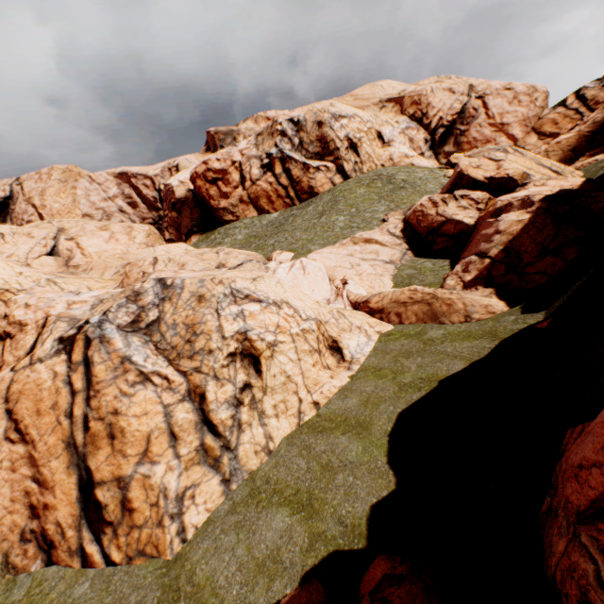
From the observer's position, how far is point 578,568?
4.26 m

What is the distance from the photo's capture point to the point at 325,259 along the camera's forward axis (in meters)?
24.0

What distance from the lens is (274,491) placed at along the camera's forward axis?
31.5 feet

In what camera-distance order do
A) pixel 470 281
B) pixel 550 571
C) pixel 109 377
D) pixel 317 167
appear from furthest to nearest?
1. pixel 317 167
2. pixel 470 281
3. pixel 109 377
4. pixel 550 571

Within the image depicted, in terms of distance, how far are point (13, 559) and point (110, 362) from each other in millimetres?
7346

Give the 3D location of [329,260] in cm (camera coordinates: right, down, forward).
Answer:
(221, -333, 2392)

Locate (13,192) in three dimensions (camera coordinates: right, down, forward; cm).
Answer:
(-6939, -2646, 7269)

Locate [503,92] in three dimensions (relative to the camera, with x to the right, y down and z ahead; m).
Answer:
(38.74, -40.19, 58.06)

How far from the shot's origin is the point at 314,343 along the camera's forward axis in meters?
13.1

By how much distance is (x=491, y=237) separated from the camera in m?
17.5

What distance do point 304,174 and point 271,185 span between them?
5.61m

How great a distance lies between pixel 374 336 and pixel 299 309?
185 inches

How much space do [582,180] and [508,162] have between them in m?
5.38

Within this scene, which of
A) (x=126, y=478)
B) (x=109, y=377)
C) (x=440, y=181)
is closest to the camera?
(x=126, y=478)

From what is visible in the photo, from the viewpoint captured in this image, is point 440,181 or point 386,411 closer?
point 386,411

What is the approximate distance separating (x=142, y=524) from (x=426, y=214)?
83.7 ft

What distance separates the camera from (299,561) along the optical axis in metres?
7.51

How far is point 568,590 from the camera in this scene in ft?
14.6

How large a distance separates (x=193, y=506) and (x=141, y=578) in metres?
2.08

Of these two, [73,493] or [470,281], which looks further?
[470,281]

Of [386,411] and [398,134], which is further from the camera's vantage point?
[398,134]

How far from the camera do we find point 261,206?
4994cm

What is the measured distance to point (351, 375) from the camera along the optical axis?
13.6 meters
